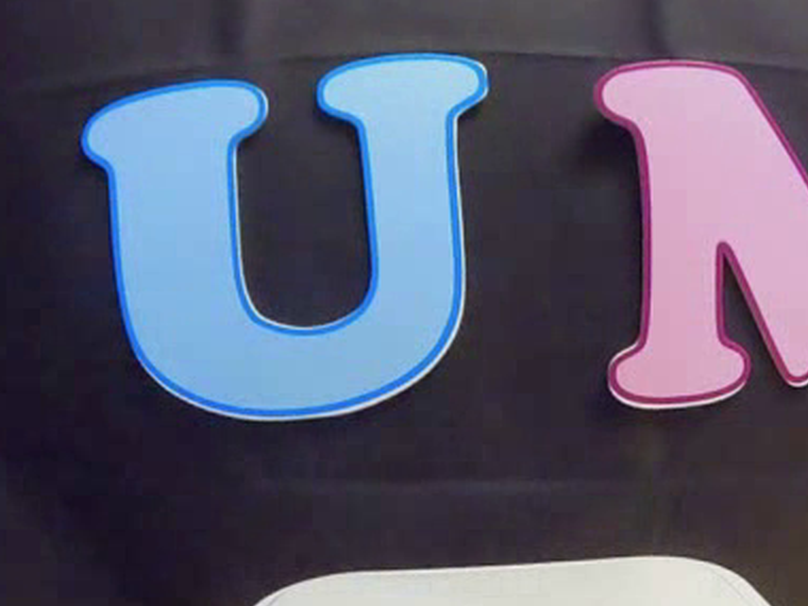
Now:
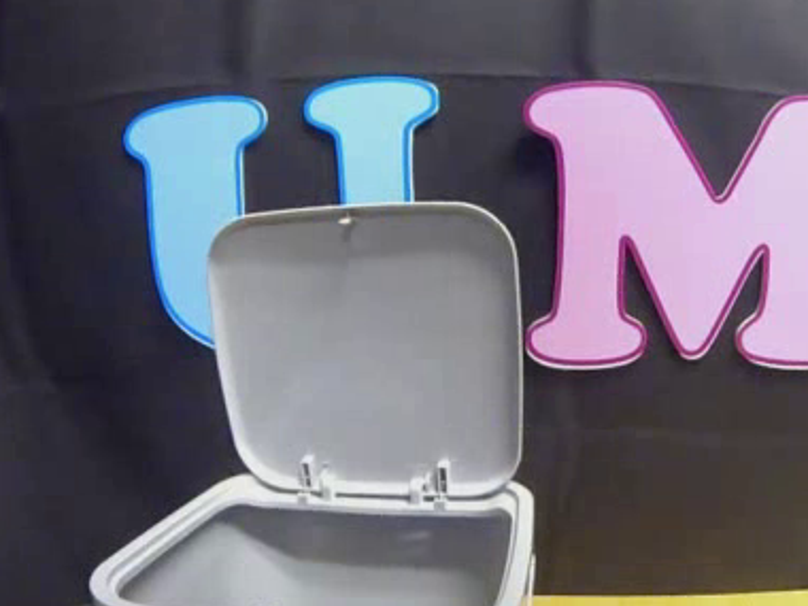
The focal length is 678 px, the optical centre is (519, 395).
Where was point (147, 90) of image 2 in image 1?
[116, 78]
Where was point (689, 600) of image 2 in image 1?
out of view
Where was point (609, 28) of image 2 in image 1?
[681, 4]
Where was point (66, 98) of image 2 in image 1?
[12, 92]
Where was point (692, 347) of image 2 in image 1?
[799, 372]
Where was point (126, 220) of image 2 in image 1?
[83, 240]
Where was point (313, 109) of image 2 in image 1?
[330, 94]
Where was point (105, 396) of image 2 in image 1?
[64, 472]
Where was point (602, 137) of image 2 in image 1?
[688, 124]
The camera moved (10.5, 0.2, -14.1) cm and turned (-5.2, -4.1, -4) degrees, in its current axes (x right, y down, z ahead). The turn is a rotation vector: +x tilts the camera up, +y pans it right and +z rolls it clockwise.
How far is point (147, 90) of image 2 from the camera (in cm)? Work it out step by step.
In image 1: (116, 78)
Lens distortion: too large to triangulate
Depth by eye: about 56.7 cm
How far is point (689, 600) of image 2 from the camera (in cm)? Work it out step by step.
In image 1: out of view, so can't triangulate
Depth by eye: about 78.4 cm
